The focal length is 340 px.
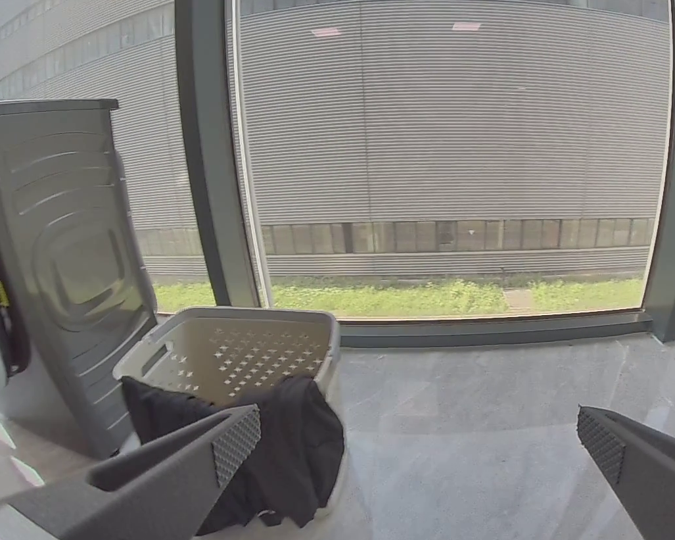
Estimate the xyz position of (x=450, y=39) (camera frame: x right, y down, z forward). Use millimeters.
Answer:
(283, -621, 763)

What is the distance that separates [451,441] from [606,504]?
36.6 centimetres

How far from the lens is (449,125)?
2.824ft

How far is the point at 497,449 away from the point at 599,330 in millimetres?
616

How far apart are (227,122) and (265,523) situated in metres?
1.009

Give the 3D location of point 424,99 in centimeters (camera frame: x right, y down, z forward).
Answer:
(22.8, -46.8, 84.6)

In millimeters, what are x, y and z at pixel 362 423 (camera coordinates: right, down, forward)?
(53, 386, 828)

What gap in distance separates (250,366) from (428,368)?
522 millimetres

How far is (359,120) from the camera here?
907mm

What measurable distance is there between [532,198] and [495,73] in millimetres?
383

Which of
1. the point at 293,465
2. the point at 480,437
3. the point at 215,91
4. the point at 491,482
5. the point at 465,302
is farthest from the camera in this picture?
the point at 465,302

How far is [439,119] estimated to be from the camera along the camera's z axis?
0.860 metres

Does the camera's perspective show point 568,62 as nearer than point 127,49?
Yes

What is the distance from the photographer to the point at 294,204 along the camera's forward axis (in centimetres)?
105.1

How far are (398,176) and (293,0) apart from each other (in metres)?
0.596

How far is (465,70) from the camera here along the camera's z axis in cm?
78.9

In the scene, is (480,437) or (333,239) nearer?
(480,437)

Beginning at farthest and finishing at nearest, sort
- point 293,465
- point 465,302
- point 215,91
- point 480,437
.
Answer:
point 465,302, point 215,91, point 480,437, point 293,465

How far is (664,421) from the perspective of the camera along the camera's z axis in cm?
58.1

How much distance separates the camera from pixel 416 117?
0.872 meters

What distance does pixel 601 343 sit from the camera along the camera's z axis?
0.913 m

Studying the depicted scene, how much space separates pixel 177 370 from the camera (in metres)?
0.704

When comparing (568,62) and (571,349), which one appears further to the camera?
(571,349)
